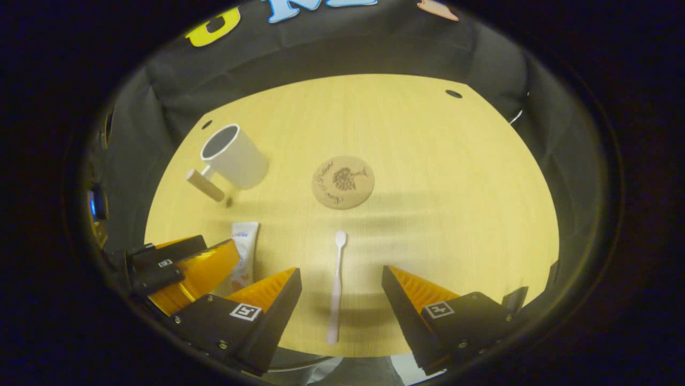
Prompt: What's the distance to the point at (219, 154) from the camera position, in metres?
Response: Roughly 0.206 m.

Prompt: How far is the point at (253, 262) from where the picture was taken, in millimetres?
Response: The depth is 256 mm.

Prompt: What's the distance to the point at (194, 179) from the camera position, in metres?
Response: I'd say 0.211 m.

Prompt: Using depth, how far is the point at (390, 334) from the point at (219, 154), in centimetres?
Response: Straight line: 37.6 cm.

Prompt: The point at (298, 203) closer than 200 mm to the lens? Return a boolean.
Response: False

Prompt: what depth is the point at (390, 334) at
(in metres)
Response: It's roughly 0.169 m from the lens.

